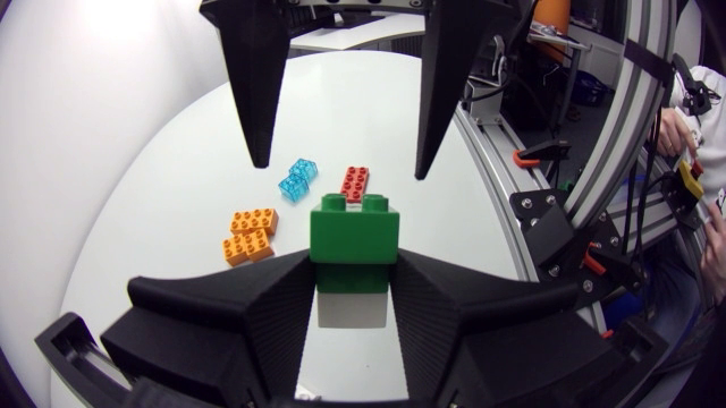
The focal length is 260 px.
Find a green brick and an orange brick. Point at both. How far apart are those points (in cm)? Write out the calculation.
Green brick: at (354, 230), depth ≈ 9.3 cm
Orange brick: at (253, 220), depth ≈ 32.5 cm
Gap across the image ≈ 13.5 cm
Depth gap = 32.5 − 9.3 = 23.2 cm
Distance = √(gap across the image² + depth gap²) = √(13.5² + 23.2²) = 26.8 cm
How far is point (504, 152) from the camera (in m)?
0.32
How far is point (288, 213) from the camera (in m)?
0.35
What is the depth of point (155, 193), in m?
0.44
